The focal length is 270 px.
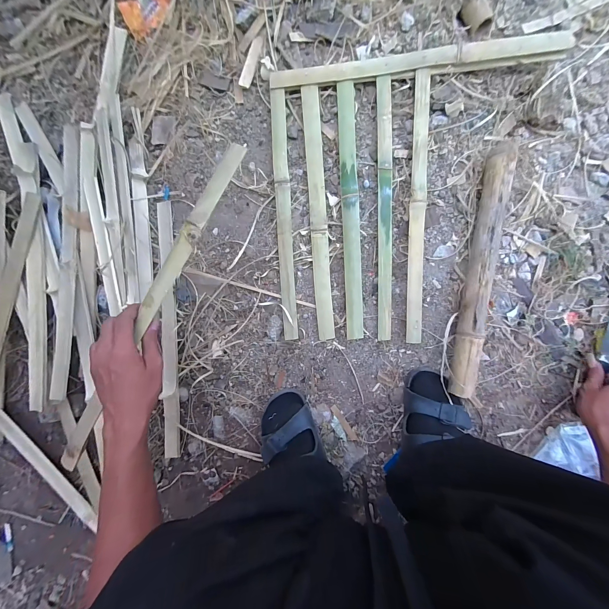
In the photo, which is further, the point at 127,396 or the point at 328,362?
the point at 328,362

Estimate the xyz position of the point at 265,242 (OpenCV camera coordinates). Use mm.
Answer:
(-77, -122, 524)

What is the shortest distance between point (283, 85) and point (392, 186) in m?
0.273

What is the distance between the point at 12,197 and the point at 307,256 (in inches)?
23.97

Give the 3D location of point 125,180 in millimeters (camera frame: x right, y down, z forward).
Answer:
(-328, -227, 489)

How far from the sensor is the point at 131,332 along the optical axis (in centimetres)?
33.5

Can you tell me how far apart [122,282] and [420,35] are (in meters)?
0.713

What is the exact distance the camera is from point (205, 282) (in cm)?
52.8

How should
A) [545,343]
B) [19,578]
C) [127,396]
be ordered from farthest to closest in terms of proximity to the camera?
[19,578] → [545,343] → [127,396]

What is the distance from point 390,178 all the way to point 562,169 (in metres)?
0.302

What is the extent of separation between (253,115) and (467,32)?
40.9 centimetres

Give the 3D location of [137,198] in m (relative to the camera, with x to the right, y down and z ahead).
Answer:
(-0.316, -0.201, 0.504)

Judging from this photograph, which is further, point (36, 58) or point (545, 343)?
point (36, 58)

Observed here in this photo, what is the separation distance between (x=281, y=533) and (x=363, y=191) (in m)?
0.524

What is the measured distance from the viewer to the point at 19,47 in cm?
54.0

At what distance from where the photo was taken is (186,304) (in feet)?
1.766

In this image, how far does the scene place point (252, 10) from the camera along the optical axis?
488 millimetres

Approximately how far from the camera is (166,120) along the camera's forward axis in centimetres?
51.3

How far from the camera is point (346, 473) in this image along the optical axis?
0.509 metres

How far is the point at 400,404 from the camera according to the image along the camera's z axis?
0.510 metres

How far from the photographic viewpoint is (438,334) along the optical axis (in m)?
0.498

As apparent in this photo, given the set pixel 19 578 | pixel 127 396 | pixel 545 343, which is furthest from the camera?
pixel 19 578

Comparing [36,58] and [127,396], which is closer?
[127,396]
